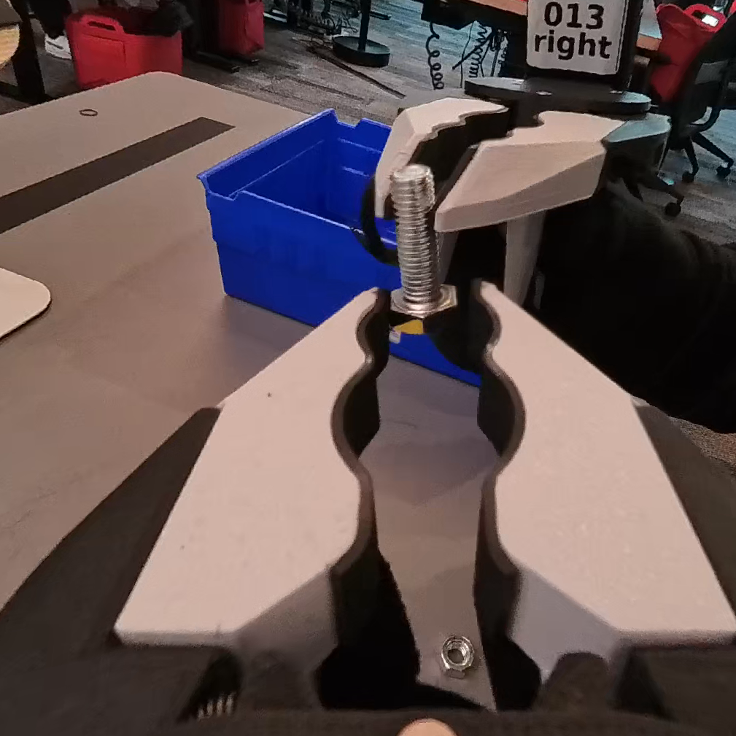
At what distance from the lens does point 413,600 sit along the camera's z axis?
1.027 feet

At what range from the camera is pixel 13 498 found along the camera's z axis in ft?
1.108

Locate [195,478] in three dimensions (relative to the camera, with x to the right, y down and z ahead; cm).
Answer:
(-2.3, 1.5, 8.5)

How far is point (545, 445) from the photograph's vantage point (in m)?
0.084

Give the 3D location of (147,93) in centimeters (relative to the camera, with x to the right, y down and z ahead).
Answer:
(-28.3, -37.0, 81.4)

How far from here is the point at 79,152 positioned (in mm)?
652

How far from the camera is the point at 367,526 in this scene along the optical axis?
7.5cm

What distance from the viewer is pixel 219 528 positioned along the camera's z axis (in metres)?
0.077

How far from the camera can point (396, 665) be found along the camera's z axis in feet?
0.939

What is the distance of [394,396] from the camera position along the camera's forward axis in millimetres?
428

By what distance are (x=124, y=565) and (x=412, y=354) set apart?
1.270ft

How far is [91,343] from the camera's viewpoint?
1.426 ft

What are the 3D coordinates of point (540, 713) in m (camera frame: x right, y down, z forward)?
(0.016, 0.031, 0.052)
